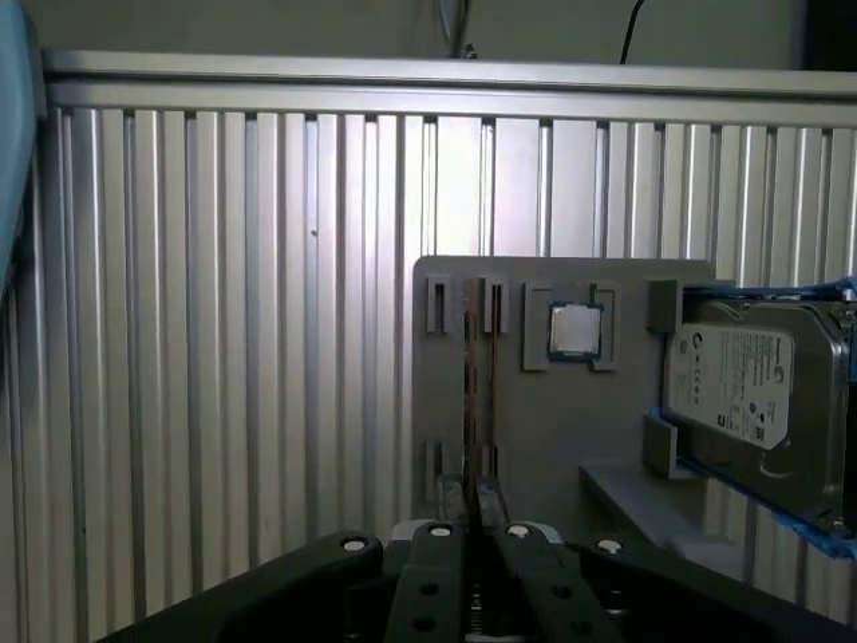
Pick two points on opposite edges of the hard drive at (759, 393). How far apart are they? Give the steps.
Actual size ~ 10.1 cm
Edges: (759, 296), (759, 498)
Size in pixels = 498 - 296 = 202 px
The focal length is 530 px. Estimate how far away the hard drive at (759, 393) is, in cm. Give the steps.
Distance from the camera = focal length * actual size / size in pixels = 530 * 10.1 / 202 = 26.5 cm
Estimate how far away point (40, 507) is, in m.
0.359
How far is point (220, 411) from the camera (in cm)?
36.0
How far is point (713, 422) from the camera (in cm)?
29.7
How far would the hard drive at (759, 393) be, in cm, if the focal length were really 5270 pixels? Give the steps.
Distance from the camera = focal length * actual size / size in pixels = 5270 * 10.1 / 202 = 263.5 cm
